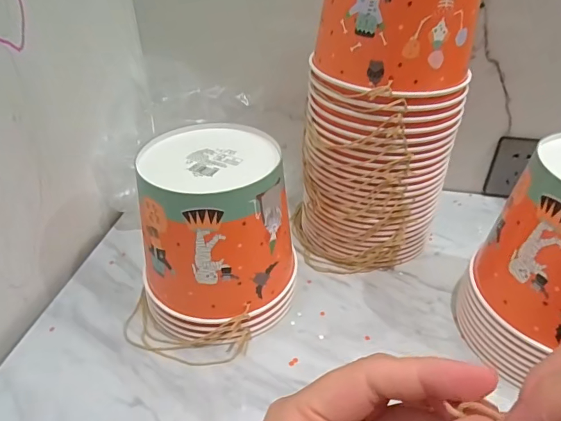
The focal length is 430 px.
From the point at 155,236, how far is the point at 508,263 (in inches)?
11.95

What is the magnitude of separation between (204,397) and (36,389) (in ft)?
0.488

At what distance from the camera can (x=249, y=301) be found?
15.73 inches

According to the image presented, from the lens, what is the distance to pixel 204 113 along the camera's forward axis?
52.6cm

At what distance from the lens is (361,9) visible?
1.190 feet

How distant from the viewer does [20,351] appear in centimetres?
40.7

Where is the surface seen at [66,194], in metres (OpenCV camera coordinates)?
(-0.243, -0.018, 0.484)

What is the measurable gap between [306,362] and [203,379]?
9.7 centimetres

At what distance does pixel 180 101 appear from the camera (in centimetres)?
52.6

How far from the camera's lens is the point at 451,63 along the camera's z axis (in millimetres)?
383

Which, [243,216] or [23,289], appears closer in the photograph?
[243,216]

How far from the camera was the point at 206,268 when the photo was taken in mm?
369

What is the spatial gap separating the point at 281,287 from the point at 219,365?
9.4 cm

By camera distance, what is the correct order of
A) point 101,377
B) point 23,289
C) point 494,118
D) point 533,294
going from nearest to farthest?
point 533,294
point 101,377
point 23,289
point 494,118

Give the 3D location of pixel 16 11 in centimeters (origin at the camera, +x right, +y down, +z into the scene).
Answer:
(-24.2, -18.2, 39.0)

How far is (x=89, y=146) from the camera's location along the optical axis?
51.2cm

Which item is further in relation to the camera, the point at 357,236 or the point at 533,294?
the point at 357,236

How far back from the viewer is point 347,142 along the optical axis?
0.424 metres

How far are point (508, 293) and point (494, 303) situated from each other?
1.8cm

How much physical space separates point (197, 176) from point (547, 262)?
290mm

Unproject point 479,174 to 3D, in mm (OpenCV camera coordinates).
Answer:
(286, -51, 610)

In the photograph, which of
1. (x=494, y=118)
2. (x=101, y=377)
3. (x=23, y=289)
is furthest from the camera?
(x=494, y=118)
